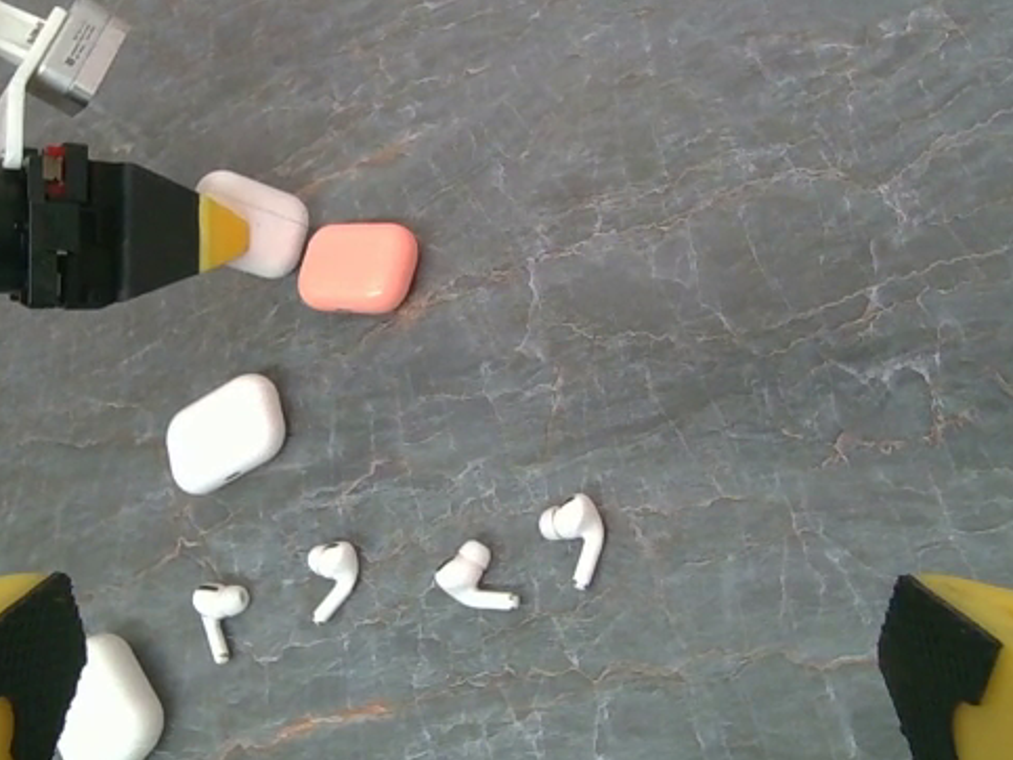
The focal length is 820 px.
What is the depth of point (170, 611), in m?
0.368
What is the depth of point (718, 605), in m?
0.276
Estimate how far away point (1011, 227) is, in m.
0.290
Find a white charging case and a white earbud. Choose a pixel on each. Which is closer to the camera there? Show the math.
White charging case: pixel (227, 435), depth ≈ 37.4 cm
White earbud: pixel (460, 574), depth ≈ 30.6 cm
Depths: 30.6 < 37.4
Closer to the camera: white earbud
